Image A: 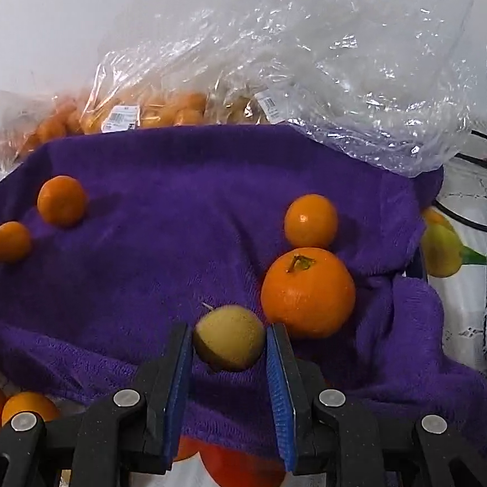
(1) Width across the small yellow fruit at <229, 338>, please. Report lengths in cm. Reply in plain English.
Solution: I'd estimate 2.4 centimetres.
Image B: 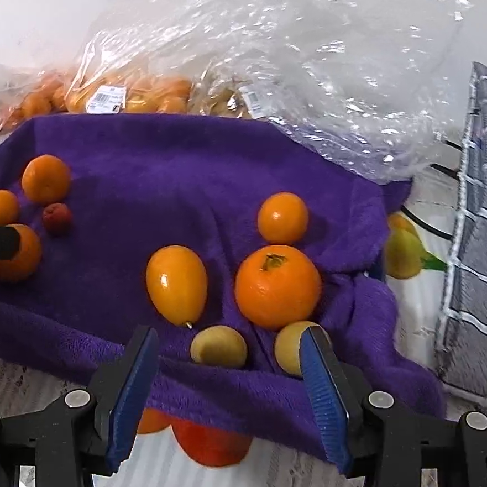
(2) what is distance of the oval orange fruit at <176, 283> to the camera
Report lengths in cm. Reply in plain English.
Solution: 16.7 centimetres or so.
